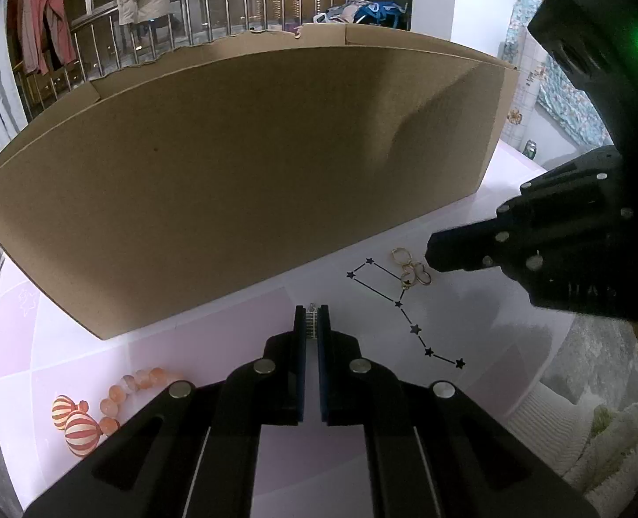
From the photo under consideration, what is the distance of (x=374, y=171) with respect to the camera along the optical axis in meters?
0.11

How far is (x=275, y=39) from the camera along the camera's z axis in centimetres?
19.9

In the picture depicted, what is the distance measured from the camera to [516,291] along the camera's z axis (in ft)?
0.43

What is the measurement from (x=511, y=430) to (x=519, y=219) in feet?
0.33

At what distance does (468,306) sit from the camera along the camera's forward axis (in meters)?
0.13

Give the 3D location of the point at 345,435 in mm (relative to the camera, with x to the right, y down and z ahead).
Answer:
(11, 71, 91)

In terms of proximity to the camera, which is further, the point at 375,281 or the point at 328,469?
the point at 375,281

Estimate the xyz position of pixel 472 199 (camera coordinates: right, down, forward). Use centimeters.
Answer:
(11.9, -4.5, 18.1)

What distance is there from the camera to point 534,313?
0.12 metres

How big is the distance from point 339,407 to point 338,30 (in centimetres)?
32.4

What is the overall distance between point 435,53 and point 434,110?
29mm

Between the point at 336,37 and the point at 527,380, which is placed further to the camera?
the point at 336,37

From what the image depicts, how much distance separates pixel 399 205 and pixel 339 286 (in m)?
0.06

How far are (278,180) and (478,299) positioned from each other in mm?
120

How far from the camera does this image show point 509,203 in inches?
4.14

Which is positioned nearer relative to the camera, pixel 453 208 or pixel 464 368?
pixel 464 368

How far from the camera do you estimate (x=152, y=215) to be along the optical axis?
0.08 meters

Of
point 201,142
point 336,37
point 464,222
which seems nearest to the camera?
point 201,142

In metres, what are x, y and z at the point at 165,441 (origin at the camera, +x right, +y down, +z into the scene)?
(-0.034, 0.042, 0.044)

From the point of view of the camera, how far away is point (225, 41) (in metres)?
0.18

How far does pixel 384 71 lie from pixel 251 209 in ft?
0.23

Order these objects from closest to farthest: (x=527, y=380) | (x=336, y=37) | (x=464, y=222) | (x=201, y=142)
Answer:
1. (x=201, y=142)
2. (x=527, y=380)
3. (x=464, y=222)
4. (x=336, y=37)

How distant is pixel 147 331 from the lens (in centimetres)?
11.5
